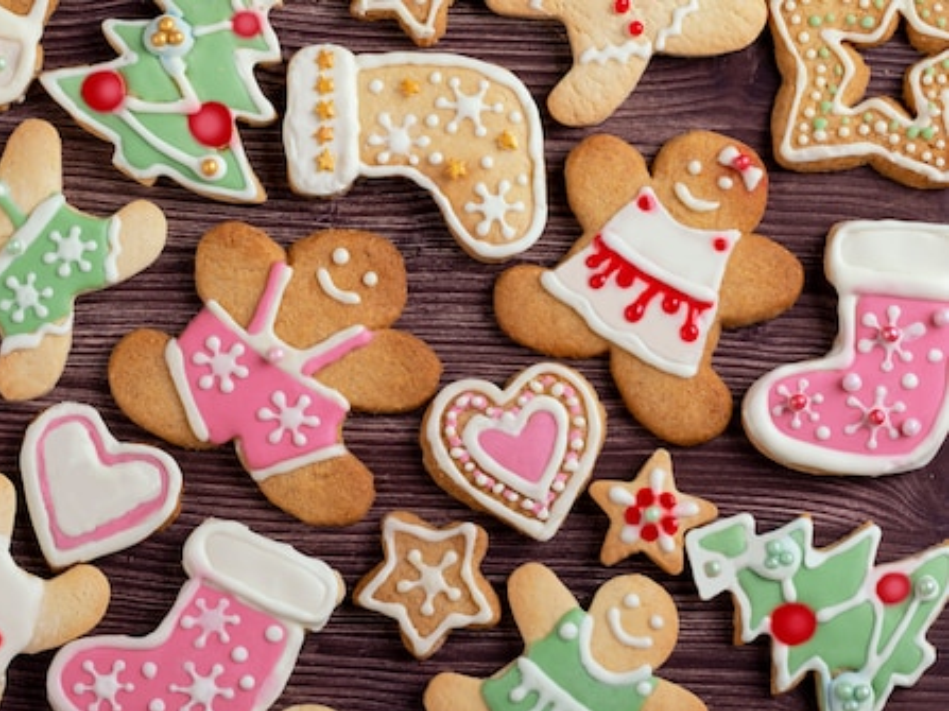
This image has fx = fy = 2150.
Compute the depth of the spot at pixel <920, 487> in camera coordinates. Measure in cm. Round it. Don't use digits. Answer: Sixty centimetres
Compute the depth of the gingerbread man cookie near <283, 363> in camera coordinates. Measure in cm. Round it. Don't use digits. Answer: Fifty-eight centimetres
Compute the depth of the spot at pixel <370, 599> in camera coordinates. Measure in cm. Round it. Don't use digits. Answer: Fifty-eight centimetres
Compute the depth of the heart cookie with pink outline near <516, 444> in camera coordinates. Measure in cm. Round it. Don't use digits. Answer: Fifty-eight centimetres
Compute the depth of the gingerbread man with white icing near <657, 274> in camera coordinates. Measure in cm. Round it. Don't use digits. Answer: Fifty-nine centimetres
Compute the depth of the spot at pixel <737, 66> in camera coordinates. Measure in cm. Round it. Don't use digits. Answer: Sixty centimetres
